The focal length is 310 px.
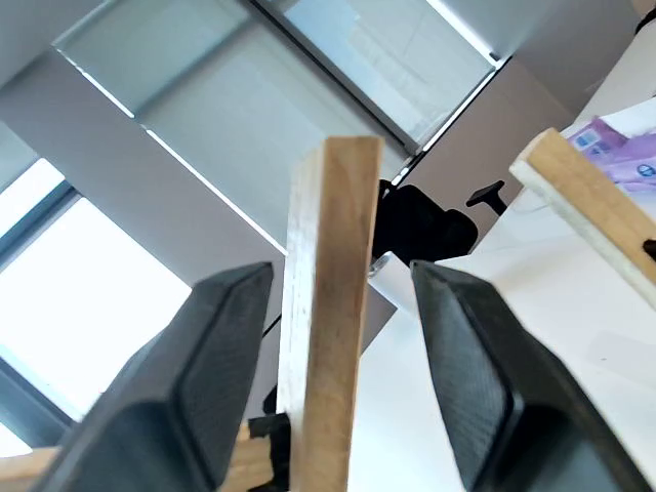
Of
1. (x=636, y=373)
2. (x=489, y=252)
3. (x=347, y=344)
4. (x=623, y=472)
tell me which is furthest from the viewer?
(x=489, y=252)

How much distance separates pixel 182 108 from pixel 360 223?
2.071 meters

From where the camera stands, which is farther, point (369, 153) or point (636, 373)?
point (636, 373)

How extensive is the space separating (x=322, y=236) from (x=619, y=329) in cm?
39.4

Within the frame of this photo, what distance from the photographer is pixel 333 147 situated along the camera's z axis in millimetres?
85

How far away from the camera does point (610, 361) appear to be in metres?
0.308

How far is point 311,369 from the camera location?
0.091m

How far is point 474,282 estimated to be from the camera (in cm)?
7.4

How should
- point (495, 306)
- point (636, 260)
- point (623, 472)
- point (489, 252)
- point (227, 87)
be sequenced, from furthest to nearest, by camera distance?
point (227, 87) > point (489, 252) > point (636, 260) > point (495, 306) > point (623, 472)

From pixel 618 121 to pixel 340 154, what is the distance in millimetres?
562

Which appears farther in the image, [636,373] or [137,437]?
[636,373]

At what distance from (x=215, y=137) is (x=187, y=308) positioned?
6.463 ft

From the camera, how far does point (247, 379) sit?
0.079 m

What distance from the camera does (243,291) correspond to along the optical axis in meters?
0.076

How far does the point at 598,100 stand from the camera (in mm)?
859

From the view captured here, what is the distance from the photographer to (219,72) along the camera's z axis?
182.2cm

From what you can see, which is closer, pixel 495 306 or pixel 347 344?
pixel 495 306

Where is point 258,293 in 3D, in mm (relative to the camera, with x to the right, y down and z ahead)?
(-20, 9, 84)

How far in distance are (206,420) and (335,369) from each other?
4.0 cm

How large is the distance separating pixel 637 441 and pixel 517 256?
1.347 feet

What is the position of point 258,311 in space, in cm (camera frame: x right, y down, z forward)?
(-2.0, 1.4, 8.4)

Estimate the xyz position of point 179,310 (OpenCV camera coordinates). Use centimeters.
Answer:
(-3.3, 1.1, 6.7)

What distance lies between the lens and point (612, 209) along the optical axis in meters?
0.200
